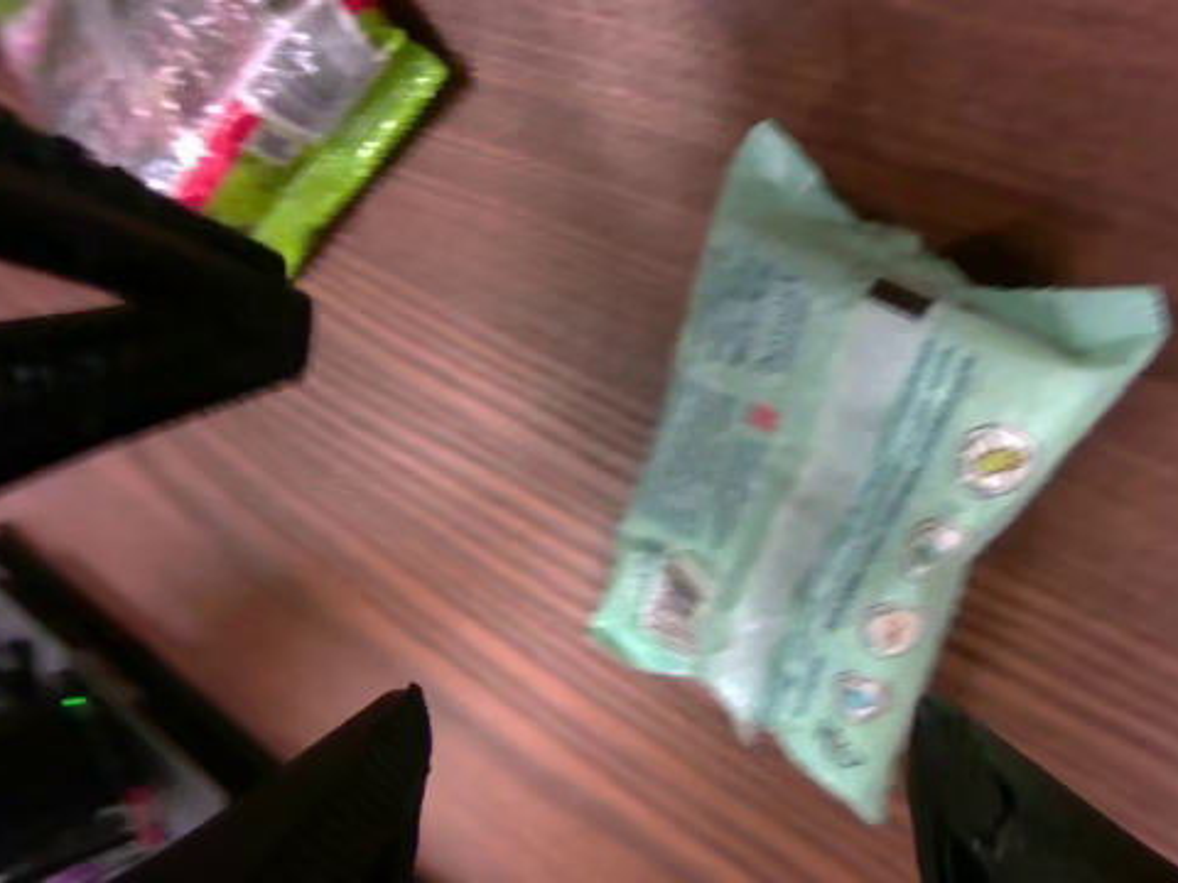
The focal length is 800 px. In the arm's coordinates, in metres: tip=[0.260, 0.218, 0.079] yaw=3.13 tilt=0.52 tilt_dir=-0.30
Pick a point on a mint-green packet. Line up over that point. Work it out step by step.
Mint-green packet: at (874, 425)
Where the gripper would land: (832, 542)
Gap right in the picture ≈ 0.007 m
Gap up in the picture ≈ 0.024 m
Picture right, in the arm's axes = (cos(yaw), sin(yaw)) = (cos(3.13), sin(3.13)) = (-1.000, 0.012)
Picture up, in the arm's axes = (-sin(yaw), cos(yaw)) = (-0.012, -1.000)
Move = gap right × picture right + gap up × picture up = 0.007 × (-1.000, 0.012) + 0.024 × (-0.012, -1.000) = (-0.007, -0.024) m
New position = tip + move = (0.260, 0.218) + (-0.007, -0.024) = (0.253, 0.194) m
Distance to move = √((-0.007)² + (-0.024)²) = 0.025 m
Lined up already (within 0.02 m)? 0.025 ≥ 0.02, so no
